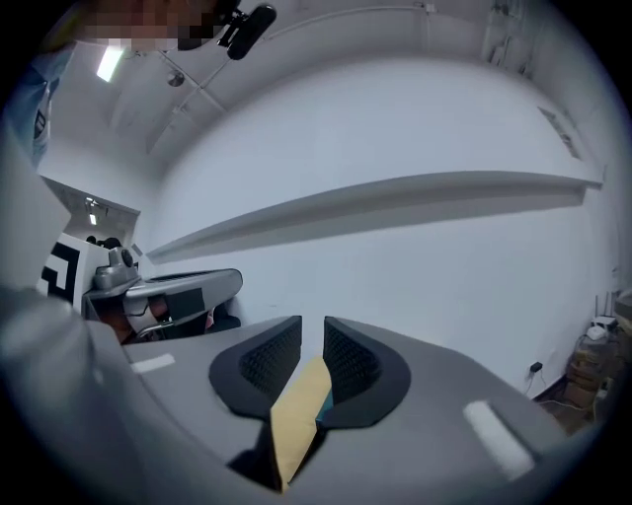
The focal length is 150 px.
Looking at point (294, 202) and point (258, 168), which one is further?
point (258, 168)

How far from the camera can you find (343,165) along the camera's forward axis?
62.6cm

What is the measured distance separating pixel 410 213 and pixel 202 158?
186.8 cm

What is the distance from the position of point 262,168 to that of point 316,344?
3.370 ft

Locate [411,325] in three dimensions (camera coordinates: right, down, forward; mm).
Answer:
(430, 351, 555)

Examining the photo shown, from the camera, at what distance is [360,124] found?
64.6cm

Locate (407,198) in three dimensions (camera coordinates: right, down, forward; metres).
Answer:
(0.461, -0.247, 0.658)

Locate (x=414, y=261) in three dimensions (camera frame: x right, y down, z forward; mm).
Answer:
(450, 64, 603)

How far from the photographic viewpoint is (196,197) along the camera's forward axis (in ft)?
3.403

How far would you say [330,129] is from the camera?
701 millimetres

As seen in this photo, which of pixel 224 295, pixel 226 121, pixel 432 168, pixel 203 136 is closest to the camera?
pixel 224 295

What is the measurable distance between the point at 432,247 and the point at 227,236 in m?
1.255

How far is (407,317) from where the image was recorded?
1.867 feet

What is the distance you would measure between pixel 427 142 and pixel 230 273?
0.888 metres

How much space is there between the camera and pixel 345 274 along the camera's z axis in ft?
2.276

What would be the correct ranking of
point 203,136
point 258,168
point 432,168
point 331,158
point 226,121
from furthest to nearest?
point 203,136 → point 226,121 → point 258,168 → point 331,158 → point 432,168

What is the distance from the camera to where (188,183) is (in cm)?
118.4

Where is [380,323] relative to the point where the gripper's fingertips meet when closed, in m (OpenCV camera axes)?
(0.303, 0.288, 0.494)

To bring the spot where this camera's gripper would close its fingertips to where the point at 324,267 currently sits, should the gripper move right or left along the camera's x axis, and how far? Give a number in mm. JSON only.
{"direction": "right", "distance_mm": 52}

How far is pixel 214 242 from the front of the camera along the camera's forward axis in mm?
1041

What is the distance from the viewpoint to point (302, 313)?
72.4cm

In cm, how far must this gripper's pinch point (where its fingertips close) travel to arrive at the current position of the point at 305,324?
69.1

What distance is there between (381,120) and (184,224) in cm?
161.2

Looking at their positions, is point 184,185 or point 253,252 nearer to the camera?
point 253,252

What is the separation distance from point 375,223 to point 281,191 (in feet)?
1.599

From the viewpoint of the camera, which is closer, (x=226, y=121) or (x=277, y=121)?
(x=277, y=121)

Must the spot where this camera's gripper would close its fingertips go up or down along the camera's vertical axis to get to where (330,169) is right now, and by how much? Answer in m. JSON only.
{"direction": "up", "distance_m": 0.420}
